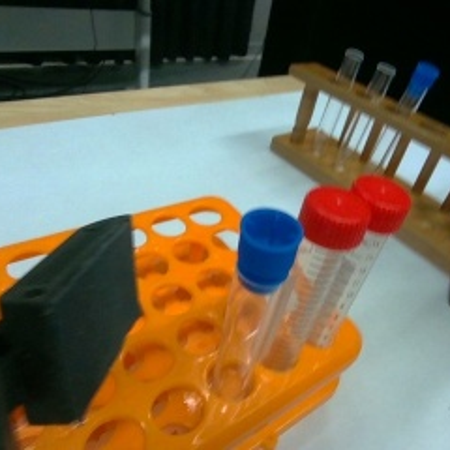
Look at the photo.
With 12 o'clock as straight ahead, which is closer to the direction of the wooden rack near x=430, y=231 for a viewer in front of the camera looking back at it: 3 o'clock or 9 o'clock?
9 o'clock
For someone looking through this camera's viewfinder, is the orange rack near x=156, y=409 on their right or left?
left
